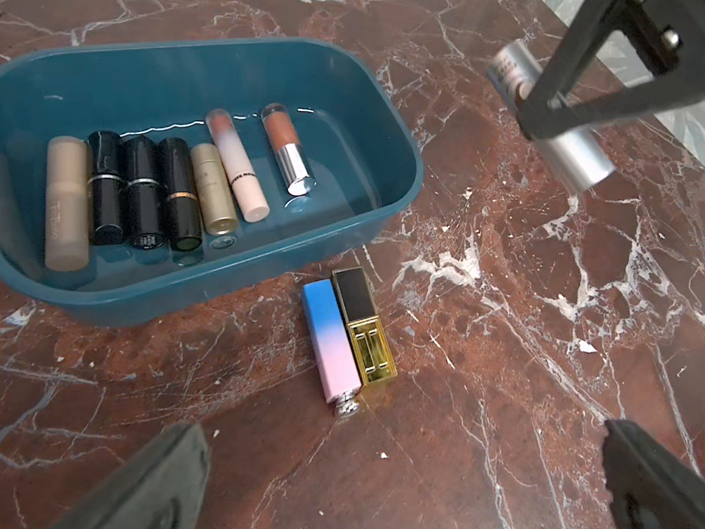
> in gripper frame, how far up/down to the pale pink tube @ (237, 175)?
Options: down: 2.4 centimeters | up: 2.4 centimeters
down: 2.4 centimeters
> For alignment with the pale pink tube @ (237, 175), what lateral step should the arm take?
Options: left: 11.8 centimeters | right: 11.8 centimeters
left: 11.8 centimeters
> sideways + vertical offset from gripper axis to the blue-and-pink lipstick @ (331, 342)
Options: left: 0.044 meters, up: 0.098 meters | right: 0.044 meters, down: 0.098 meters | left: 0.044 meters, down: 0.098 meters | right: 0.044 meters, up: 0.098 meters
left: 0.044 meters, down: 0.098 meters
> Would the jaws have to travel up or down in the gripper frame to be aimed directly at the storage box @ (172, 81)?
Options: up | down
up
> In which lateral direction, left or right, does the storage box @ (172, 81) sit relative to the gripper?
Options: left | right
left
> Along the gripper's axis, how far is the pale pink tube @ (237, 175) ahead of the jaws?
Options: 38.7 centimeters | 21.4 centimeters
21.4 centimeters
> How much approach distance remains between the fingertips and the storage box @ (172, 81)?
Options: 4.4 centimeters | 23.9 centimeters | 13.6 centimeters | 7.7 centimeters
23.9 centimeters
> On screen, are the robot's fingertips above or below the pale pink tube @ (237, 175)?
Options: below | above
below
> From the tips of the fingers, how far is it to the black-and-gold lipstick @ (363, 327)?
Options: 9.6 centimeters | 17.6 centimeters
17.6 centimeters
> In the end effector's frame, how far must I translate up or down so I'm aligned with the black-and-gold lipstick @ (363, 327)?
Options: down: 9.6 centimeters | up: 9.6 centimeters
down: 9.6 centimeters
